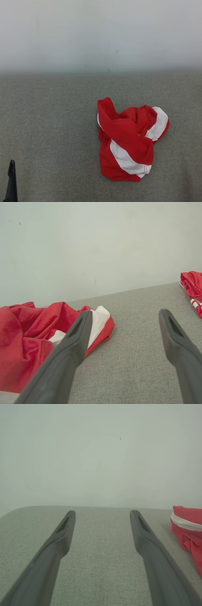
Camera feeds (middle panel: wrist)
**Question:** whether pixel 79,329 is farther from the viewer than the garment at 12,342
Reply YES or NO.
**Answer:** NO

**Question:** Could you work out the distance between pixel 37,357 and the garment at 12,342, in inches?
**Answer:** roughly 1.4 in

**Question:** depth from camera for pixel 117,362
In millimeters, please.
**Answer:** Approximately 241 mm.

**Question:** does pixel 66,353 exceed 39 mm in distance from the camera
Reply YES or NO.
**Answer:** YES

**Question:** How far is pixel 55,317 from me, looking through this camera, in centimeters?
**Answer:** That's 26.6 cm.

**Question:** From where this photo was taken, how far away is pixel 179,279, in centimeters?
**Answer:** 58.6 cm, roughly.

